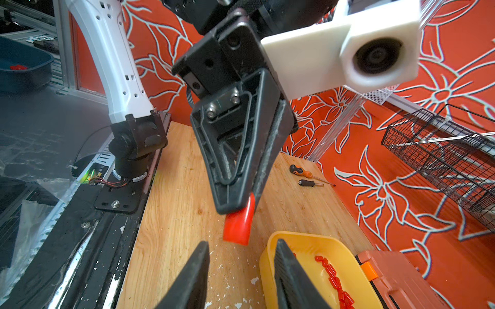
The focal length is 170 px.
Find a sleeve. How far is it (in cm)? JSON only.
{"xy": [236, 226], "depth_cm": 7.7}
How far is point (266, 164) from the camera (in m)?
0.094
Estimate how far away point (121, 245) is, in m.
0.301
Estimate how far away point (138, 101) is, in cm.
32.0
